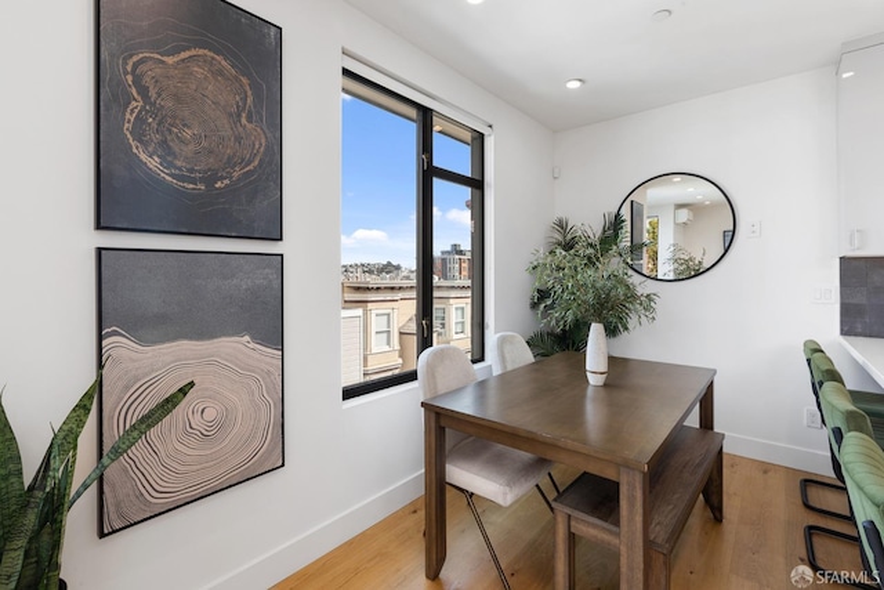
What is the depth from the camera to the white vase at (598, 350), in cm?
206.2
